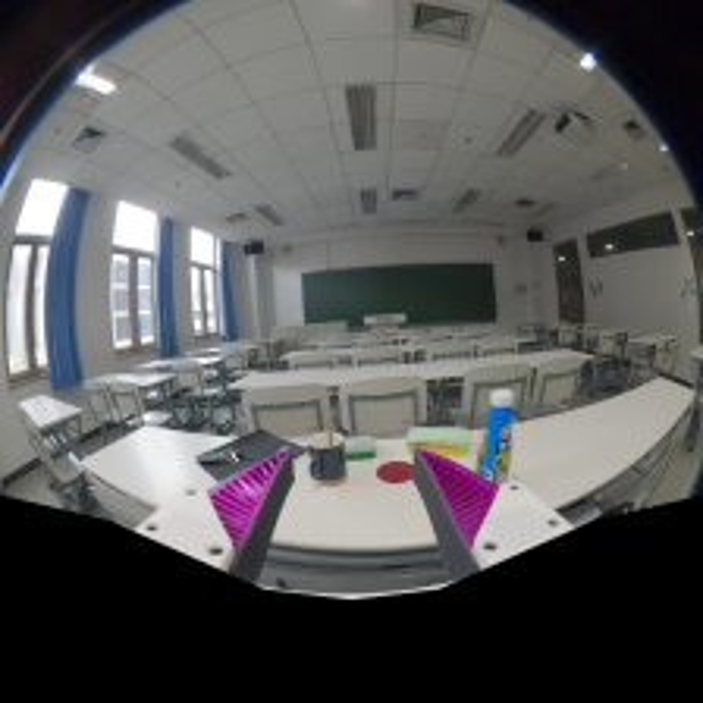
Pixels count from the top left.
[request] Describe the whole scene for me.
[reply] Rows of pale desks and chairs fill a classroom, with a board on the far wall and windows with blue curtains on the left. In front, two gripper fingers with purple inner surfaces extend over a white desk. On the desk are a dark cup, a blue bottle, sponge-like blocks, a red disc and a dark cloth-like item.
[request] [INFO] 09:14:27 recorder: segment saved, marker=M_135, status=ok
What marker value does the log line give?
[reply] The log line gives the marker as M_135.
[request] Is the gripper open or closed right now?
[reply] The gripper is open.
[request] Depth reading at the spot at <142, 346>?
[reply] Approximately 3.44 metres.
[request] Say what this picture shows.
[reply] It is a wide fisheye view of a classroom, with a gripper's two fingers reaching over a white desk that has a few small items on it.
[request] How far away from the viewer does the long dark chalkboard at <397, 293> sit?
[reply] The depth is 6.29 metres.
[request] Which is closer to the camera if you compare the spot at <428, 161> and the spot at <318, 230>?
[reply] The spot at <428, 161> is in front.
